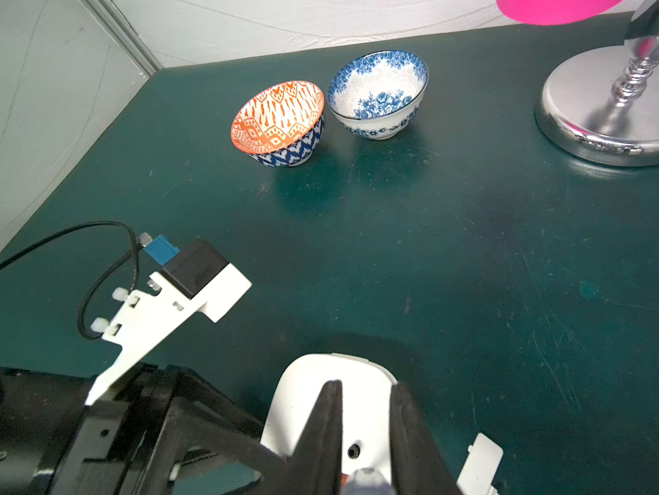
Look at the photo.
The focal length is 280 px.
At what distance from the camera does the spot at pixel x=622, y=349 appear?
Around 18.2cm
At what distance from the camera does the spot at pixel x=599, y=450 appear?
Around 16.3cm
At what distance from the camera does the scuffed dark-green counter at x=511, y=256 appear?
Around 23.7cm
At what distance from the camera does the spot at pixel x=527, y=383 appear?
Around 19.0cm
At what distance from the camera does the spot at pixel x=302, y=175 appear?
Around 36.4cm
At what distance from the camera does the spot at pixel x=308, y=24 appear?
Around 50.2cm
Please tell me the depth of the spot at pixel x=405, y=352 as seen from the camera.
Around 22.5cm
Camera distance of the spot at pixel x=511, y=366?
Around 19.8cm
